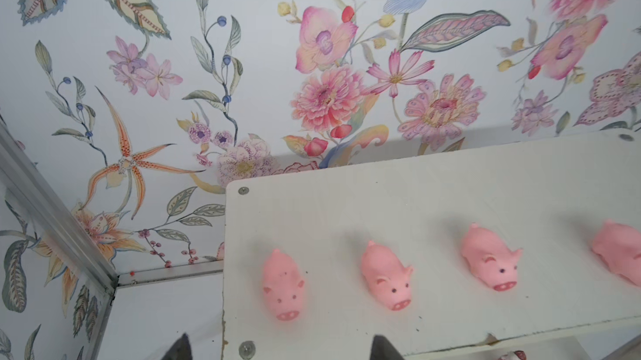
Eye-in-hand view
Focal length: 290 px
<question>Am I, at my fingertips, closer than 21 in to the top board at (458, 186)?
Options: No | Yes</question>
<answer>Yes</answer>
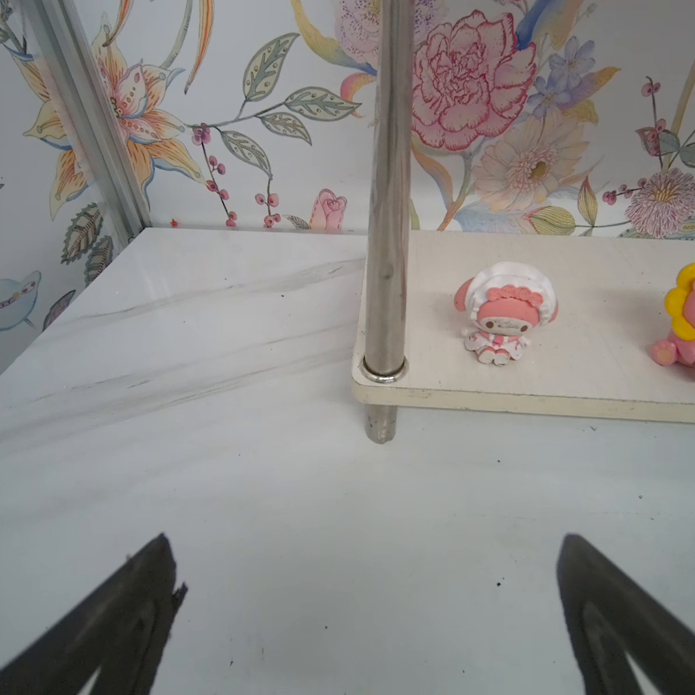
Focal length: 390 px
<question>Am I, at my fingertips, closer than 4 in to the whitish figurine at (503, 319)?
Options: No | Yes</question>
<answer>No</answer>
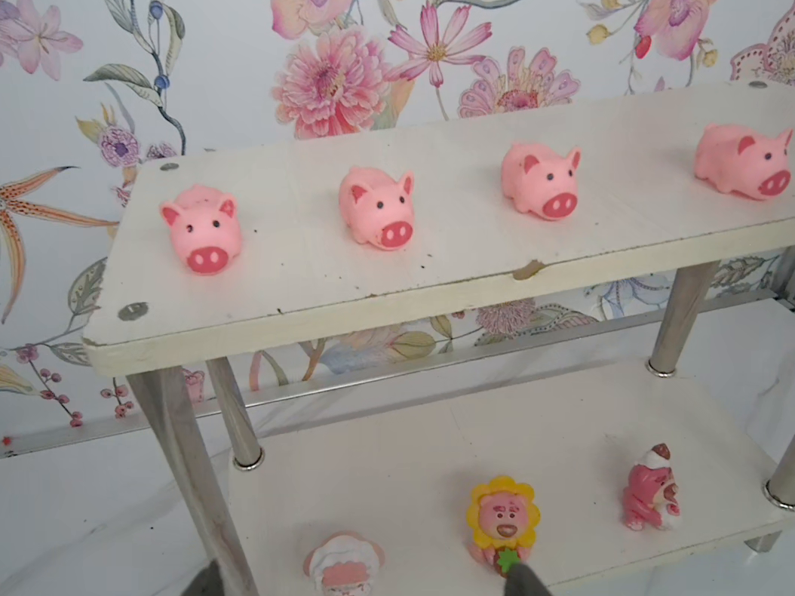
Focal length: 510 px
<question>Am I, at my fingertips, closer than 4.2 in to the two-tier white chrome-legged rack at (447, 259)?
Options: Yes | No</question>
<answer>No</answer>
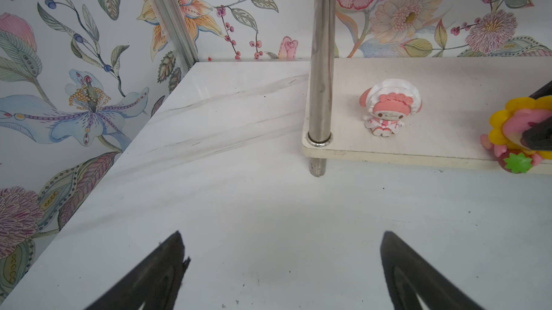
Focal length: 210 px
<question>Am I, at my fingertips, closer than 11 in to the whitish round-headed figurine at (390, 106)?
Options: Yes | No</question>
<answer>Yes</answer>
